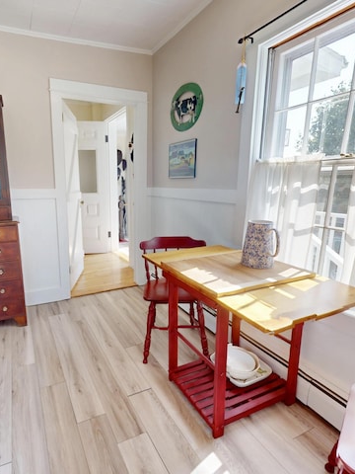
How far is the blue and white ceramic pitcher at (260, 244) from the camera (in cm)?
133.6
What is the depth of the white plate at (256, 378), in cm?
155.0
